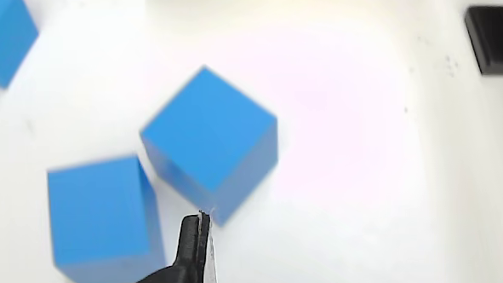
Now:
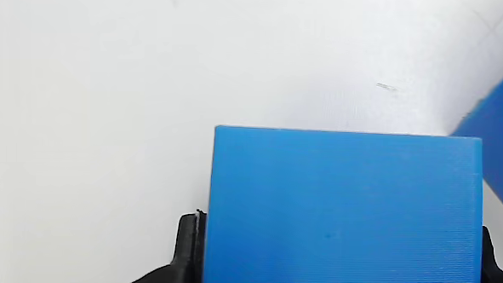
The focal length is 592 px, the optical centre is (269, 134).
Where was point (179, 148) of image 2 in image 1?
[42, 190]
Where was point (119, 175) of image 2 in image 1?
[21, 203]
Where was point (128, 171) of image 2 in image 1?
[24, 202]
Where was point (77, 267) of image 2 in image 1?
[8, 242]
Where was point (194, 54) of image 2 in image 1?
[45, 152]
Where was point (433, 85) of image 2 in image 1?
[140, 148]
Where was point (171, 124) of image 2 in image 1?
[39, 181]
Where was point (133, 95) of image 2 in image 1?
[24, 172]
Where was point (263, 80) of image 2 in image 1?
[72, 159]
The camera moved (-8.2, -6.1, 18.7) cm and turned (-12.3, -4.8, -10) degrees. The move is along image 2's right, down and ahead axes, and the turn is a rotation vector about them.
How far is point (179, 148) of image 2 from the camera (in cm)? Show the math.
Match in image 1: (42, 190)
Lens distortion: too large to triangulate
Depth ≈ 14.0 cm
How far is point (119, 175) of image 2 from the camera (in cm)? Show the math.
Match in image 1: (21, 203)
Lens distortion: too large to triangulate
Depth ≈ 13.8 cm
